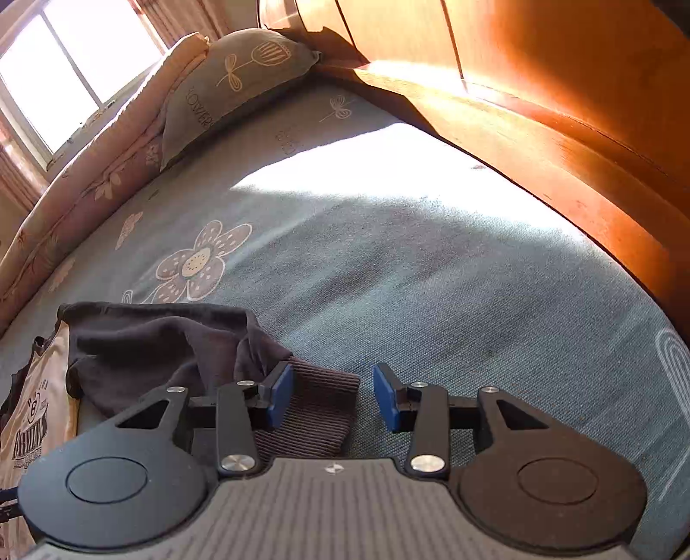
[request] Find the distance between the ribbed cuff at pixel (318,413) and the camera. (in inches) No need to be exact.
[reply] around 6 in
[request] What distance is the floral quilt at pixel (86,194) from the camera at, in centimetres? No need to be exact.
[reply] around 74 cm
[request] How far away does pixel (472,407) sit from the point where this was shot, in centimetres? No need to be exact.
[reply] around 9 cm
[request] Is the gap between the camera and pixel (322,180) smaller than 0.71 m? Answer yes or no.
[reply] yes
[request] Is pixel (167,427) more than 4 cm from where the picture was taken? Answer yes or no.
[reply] yes
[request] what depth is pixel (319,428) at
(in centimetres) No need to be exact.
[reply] around 14 cm
